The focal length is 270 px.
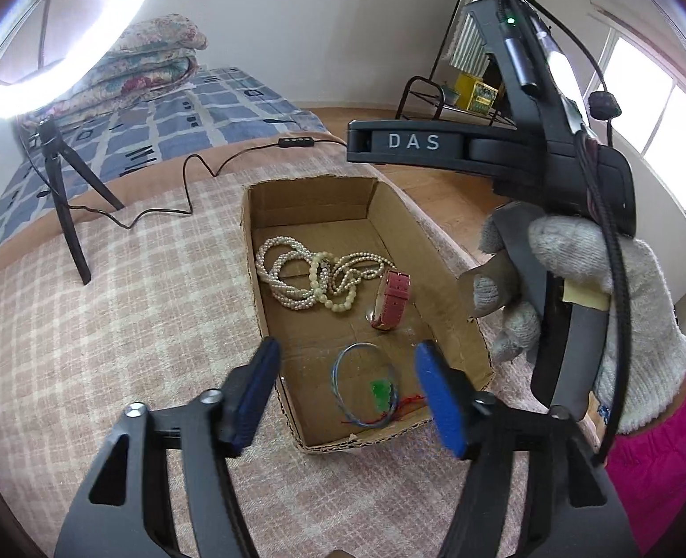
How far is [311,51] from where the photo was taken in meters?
1.177

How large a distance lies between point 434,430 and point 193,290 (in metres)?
0.268

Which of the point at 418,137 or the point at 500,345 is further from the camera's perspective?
the point at 500,345

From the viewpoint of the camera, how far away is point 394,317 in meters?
0.224

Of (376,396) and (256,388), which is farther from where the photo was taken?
(376,396)

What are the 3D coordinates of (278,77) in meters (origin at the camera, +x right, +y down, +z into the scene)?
(-0.378, -1.159, 1.236)

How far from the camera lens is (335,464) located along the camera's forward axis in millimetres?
182

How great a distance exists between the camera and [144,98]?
60.1 centimetres

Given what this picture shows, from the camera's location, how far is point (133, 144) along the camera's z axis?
0.432 metres

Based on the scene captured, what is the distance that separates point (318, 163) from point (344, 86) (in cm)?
152.1

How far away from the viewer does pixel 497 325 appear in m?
0.293

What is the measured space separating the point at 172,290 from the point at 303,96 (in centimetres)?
165.3

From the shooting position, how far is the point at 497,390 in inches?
9.70

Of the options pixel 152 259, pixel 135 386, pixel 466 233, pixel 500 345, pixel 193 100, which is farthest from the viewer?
pixel 466 233

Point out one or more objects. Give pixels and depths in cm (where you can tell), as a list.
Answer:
- black tripod (62,208)
- pale bead bracelet (336,300)
- open cardboard box (257,278)
- thin blue bangle (364,384)
- red watch (391,300): 22.3 cm

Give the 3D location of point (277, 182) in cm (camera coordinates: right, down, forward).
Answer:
(-7.1, -10.5, 27.9)

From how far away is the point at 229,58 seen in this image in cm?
98.6

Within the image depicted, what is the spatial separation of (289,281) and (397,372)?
137mm
